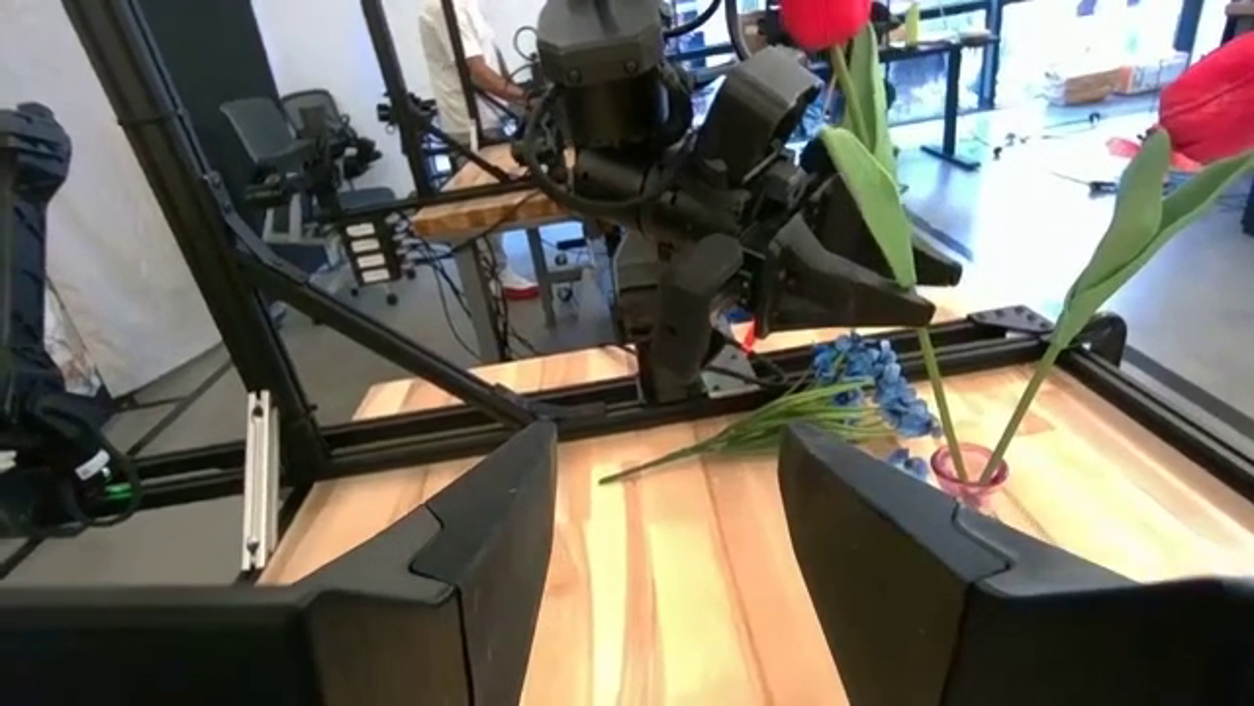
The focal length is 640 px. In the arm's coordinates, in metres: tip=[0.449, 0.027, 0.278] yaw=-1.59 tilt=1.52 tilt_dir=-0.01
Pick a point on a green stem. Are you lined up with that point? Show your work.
Green stem: pixel (955, 452)
Where the gripper would land if lowered straight down: below the image
Offset right in the image ≈ 0.149 m
Offset up in the image ≈ 0.207 m
Image right, in the arm's axes = (cos(yaw), sin(yaw)) = (cos(-1.59), sin(-1.59)) = (-0.019, -1.000)
Image up, in the arm's axes = (-sin(yaw), cos(yaw)) = (1.000, -0.019)
Move = offset right * image right + offset up * image up = 0.149 * (-0.019, -1.000) + 0.207 * (1.000, -0.019) = (0.204, -0.153) m
New position = tip + move = (0.449, 0.027) + (0.204, -0.153) = (0.653, -0.126) m
Distance to move = sqrt(0.204^2 + (-0.153)^2) = 0.255 m
Lined up (within 0.02 m)? 0.255 >= 0.02, so no
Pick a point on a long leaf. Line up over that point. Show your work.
Long leaf: pixel (868, 183)
Where the gripper would land if lowered straight down: below the image
Offset right in the image ≈ 0.095 m
Offset up in the image ≈ 0.187 m
Image right, in the arm's axes = (cos(yaw), sin(yaw)) = (cos(-1.59), sin(-1.59)) = (-0.019, -1.000)
Image up, in the arm's axes = (-sin(yaw), cos(yaw)) = (1.000, -0.019)
Move = offset right * image right + offset up * image up = 0.095 * (-0.019, -1.000) + 0.187 * (1.000, -0.019) = (0.185, -0.099) m
New position = tip + move = (0.449, 0.027) + (0.185, -0.099) = (0.634, -0.072) m
Distance to move = sqrt(0.185^2 + (-0.099)^2) = 0.210 m
Lined up already (within 0.02 m)? 0.210 >= 0.02, so no
